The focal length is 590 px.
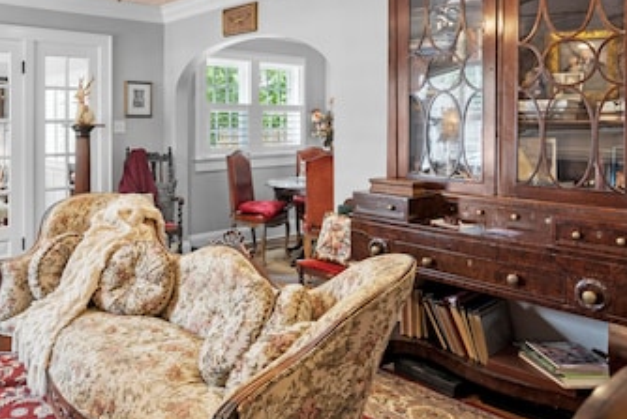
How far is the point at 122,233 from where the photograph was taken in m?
2.86

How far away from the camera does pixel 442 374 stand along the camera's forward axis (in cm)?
323

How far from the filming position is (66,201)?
327 cm

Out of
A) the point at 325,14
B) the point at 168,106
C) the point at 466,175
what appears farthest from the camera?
the point at 168,106

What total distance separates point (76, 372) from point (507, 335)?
211cm

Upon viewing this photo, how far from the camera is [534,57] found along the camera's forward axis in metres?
2.74

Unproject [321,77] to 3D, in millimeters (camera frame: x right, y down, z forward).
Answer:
(86, -1704, 7610)

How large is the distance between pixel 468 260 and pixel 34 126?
362 cm

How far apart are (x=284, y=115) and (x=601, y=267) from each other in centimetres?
517

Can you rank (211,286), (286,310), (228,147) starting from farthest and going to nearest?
(228,147) → (211,286) → (286,310)

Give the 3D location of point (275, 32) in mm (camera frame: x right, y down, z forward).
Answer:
(-297, -1335, 4375)

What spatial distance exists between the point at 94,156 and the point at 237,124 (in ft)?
6.63

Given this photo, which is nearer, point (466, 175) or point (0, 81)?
point (466, 175)

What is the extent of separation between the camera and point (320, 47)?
4082mm

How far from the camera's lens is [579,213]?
263cm

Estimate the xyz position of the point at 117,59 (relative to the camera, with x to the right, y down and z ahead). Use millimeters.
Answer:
(-1799, -1374, 5134)

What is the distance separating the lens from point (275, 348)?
1.84 metres

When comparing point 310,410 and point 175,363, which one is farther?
point 175,363

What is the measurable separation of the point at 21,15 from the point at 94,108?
3.24 ft

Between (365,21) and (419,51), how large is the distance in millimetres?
816

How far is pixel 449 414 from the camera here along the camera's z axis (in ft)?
9.77

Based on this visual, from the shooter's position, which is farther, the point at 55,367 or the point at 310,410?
the point at 55,367

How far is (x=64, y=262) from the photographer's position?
9.84ft
